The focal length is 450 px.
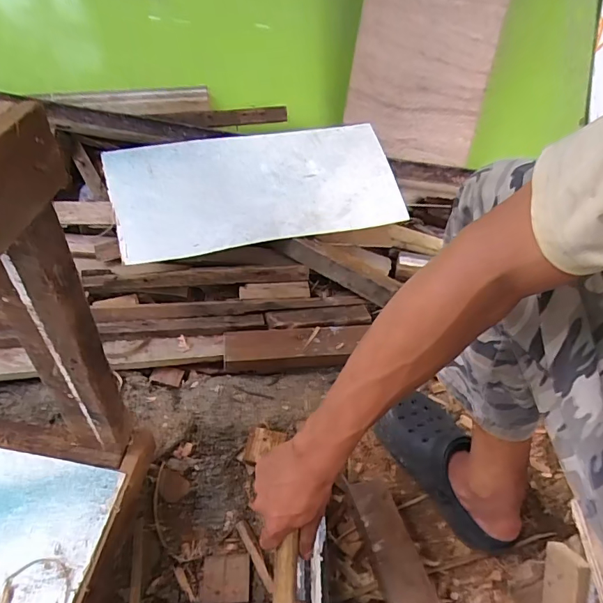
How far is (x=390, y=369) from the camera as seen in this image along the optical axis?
37.4cm

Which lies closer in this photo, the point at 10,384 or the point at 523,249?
the point at 523,249

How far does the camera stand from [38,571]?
1.570 feet

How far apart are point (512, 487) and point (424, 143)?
2.905 ft

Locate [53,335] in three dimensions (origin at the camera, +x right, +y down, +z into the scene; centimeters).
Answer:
(-23.1, 3.2, 41.1)

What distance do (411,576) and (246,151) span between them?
2.734ft

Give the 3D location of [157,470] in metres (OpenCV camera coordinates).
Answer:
(-0.221, 0.259, 0.673)

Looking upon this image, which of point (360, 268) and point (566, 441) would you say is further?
point (360, 268)

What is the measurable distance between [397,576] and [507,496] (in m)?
0.17

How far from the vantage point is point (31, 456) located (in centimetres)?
56.3

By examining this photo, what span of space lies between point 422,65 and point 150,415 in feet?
3.23

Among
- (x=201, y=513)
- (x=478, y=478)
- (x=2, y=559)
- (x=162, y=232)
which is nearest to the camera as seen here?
(x=2, y=559)

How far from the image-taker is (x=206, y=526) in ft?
2.16

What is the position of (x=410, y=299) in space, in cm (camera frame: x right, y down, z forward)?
(8.7, -0.2, 36.2)

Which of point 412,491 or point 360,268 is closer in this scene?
point 412,491

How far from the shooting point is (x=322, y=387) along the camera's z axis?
2.639ft

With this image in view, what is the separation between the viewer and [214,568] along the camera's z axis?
610 mm

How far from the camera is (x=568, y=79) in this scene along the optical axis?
1495 mm

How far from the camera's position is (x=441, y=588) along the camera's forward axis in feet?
1.99

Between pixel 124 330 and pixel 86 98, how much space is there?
0.54 metres

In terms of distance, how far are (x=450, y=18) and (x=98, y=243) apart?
3.140 feet

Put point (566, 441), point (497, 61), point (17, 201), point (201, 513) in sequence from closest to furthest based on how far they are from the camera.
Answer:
point (17, 201) < point (566, 441) < point (201, 513) < point (497, 61)

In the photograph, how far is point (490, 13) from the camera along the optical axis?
1178mm
